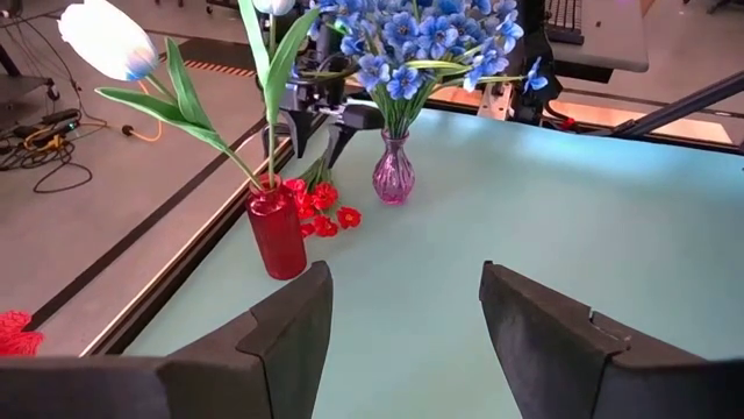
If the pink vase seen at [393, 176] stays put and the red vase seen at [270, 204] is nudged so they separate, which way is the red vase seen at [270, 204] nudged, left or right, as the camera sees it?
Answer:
left
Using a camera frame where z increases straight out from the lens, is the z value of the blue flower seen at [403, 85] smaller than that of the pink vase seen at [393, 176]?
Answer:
yes
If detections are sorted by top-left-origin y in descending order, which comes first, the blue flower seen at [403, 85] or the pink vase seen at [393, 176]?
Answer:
the pink vase
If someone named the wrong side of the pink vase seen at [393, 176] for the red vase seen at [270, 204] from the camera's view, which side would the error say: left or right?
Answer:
right
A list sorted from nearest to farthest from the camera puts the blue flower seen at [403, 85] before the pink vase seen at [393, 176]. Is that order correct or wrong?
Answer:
correct
